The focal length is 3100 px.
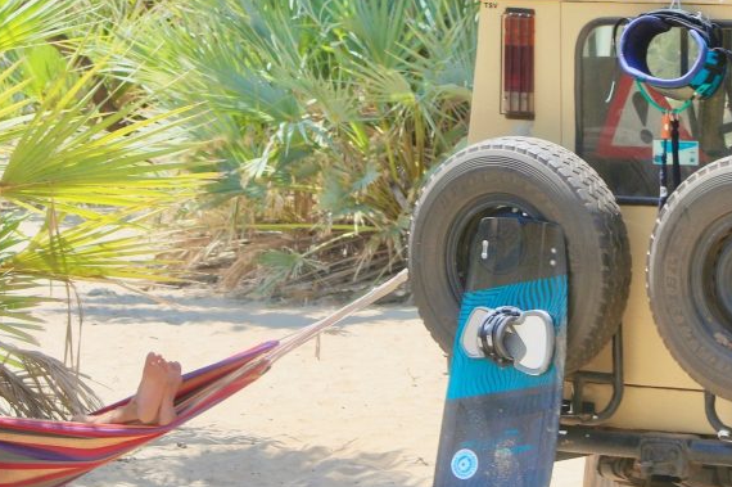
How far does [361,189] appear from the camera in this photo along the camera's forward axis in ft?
76.9

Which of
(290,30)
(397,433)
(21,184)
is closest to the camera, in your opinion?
(21,184)

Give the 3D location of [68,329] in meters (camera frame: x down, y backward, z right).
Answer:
(0.37, -13.48, -1.29)

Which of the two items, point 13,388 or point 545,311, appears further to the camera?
point 13,388

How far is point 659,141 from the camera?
1081 cm

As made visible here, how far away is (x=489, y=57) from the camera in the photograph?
11431 mm

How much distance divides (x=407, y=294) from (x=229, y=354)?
3464 mm

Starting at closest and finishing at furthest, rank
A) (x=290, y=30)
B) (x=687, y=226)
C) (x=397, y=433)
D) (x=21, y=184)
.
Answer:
1. (x=687, y=226)
2. (x=21, y=184)
3. (x=397, y=433)
4. (x=290, y=30)

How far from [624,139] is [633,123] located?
0.06 meters

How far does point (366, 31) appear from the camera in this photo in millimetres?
22486

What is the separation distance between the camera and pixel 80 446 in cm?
1085

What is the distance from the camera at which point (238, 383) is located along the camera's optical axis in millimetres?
11939

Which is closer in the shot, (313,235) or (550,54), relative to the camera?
(550,54)

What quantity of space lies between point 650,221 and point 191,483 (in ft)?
16.2

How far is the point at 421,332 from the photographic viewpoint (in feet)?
71.7

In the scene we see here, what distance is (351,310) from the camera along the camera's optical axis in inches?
480

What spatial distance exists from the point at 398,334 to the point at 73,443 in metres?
11.0

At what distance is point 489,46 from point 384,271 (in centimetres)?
1289

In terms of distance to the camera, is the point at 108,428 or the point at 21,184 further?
the point at 21,184

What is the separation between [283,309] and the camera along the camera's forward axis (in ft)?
77.6

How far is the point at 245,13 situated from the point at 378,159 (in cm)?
150

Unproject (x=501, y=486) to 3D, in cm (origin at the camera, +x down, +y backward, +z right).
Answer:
(83, -1057, 46)

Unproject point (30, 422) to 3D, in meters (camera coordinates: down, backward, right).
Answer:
(0.61, -10.70, -1.16)
